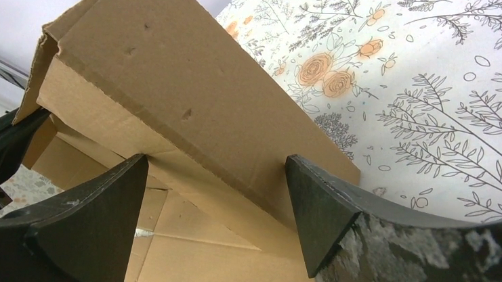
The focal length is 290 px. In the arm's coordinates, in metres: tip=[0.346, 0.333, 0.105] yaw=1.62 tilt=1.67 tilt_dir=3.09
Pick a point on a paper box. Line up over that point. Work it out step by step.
Paper box: pixel (165, 72)
Going straight down, the gripper lands at: (216, 159)
Offset right in the picture ≈ 0.022 m (measured parallel to the ground, though from here the point appears left of the landing spot)
Offset up in the picture ≈ 0.004 m
Picture right, in the arm's axes = (cos(yaw), sin(yaw)) = (cos(1.62), sin(1.62)) = (-0.049, 0.999)
Picture up, in the arm's axes = (-sin(yaw), cos(yaw)) = (-0.999, -0.049)
Move = offset right × picture right + offset up × picture up = 0.022 × (-0.049, 0.999) + 0.004 × (-0.999, -0.049) = (-0.005, 0.022) m
New position = tip + move = (0.346, 0.333) + (-0.005, 0.022) = (0.341, 0.355) m
Length of the move = √((-0.005)² + 0.022²) = 0.023 m
Lined up to begin with (within 0.02 m)? 0.023 ≥ 0.02, so no
